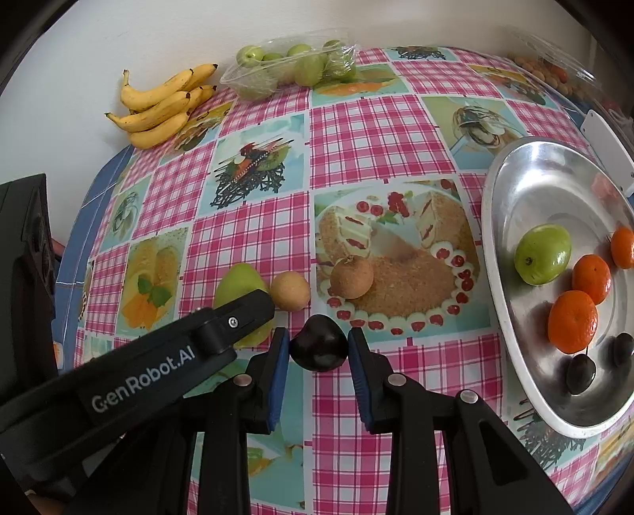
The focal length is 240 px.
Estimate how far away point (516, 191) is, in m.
0.131
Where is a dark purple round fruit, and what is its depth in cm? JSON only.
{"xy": [319, 348], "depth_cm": 11.0}
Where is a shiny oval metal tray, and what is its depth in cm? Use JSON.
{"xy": [515, 190], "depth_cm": 13.1}
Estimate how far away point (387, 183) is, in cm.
17.2
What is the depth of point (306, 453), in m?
0.123
